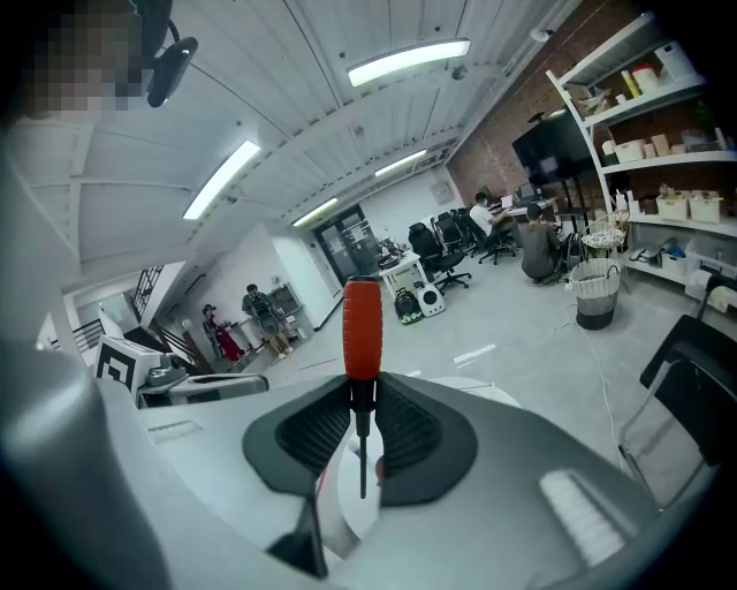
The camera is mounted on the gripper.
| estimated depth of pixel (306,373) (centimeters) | 235.2 |
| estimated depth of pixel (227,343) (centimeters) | 351.0 |
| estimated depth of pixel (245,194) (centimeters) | 233.1 |
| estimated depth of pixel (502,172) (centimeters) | 247.8 |
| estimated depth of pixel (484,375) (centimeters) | 108.4 |
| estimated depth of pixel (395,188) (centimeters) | 467.5 |
